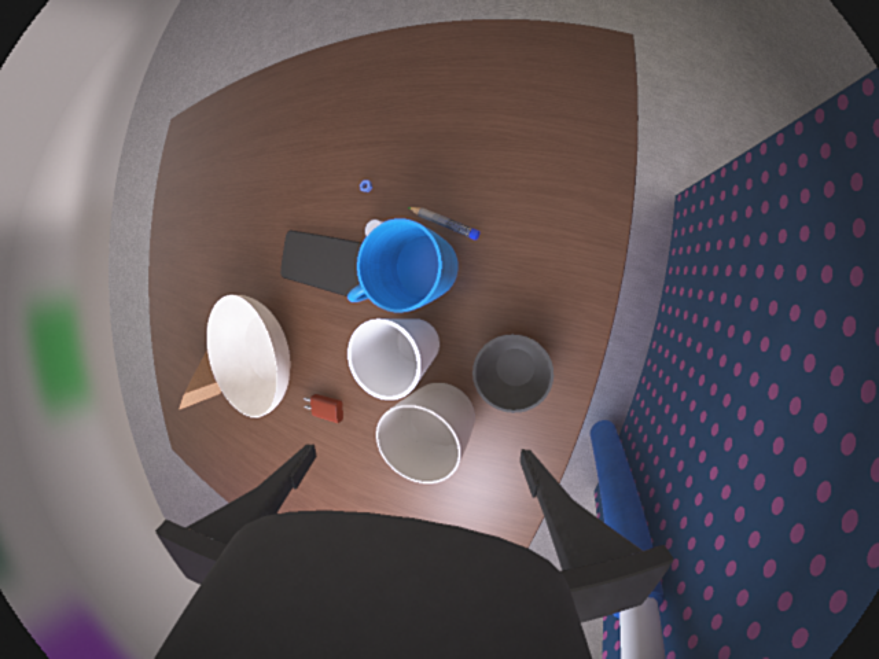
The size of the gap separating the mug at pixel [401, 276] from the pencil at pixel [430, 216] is 1.2 centimeters.
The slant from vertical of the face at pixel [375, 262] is 5°.
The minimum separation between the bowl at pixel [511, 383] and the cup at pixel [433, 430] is 2.3 centimeters.
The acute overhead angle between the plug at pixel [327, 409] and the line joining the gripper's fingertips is 2°.
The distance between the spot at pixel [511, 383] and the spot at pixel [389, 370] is 13.1 centimeters.
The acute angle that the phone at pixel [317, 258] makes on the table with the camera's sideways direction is 13°.
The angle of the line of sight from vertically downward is 22°.
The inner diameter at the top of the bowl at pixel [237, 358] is 18.0 centimeters.
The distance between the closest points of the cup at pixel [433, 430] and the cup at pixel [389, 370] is 0.9 centimeters.
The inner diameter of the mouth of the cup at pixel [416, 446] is 8.5 centimeters.
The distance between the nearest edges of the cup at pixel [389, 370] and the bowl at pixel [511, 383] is 4.2 centimeters.
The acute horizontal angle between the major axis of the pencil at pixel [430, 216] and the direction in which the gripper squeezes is 24°.
